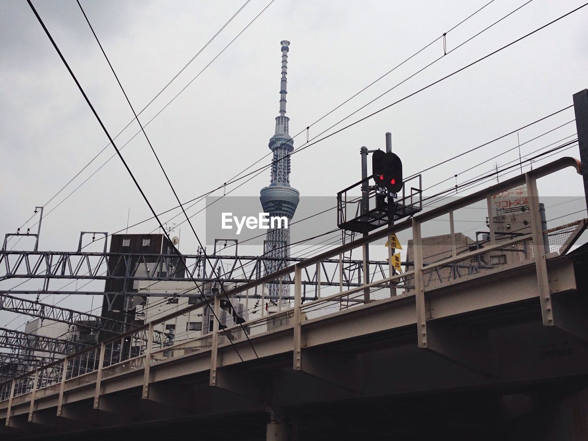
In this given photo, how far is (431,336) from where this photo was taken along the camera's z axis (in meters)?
10.2

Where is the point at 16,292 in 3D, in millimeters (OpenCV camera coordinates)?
(-17400, 4541, 37844)

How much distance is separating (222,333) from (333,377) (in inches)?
133

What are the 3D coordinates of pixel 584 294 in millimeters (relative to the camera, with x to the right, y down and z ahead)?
(4262, 1088, 8844)

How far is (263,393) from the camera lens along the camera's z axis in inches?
619

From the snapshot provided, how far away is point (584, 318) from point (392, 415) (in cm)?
869

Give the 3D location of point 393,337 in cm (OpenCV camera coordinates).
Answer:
(197, 233, 1195)

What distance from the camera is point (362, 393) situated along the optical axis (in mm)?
13461

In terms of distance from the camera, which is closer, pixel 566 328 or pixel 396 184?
pixel 566 328

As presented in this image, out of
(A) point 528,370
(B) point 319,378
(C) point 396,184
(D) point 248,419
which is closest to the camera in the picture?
(A) point 528,370

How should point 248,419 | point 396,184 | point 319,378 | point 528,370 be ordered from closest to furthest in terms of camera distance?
point 528,370 < point 319,378 < point 396,184 < point 248,419

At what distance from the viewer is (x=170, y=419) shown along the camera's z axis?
19469 millimetres

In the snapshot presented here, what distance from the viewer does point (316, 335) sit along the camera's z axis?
12.6 metres

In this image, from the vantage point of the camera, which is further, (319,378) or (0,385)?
(0,385)

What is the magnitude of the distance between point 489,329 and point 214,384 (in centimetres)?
715

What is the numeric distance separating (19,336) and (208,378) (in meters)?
41.3

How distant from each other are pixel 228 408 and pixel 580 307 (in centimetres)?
1092

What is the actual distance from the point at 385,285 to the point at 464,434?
9054 mm

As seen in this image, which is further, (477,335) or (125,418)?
(125,418)

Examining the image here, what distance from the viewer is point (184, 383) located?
18.1 m

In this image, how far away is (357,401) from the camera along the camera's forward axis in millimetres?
13945

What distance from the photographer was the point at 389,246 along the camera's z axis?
1238 cm

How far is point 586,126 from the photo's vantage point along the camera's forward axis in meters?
9.05
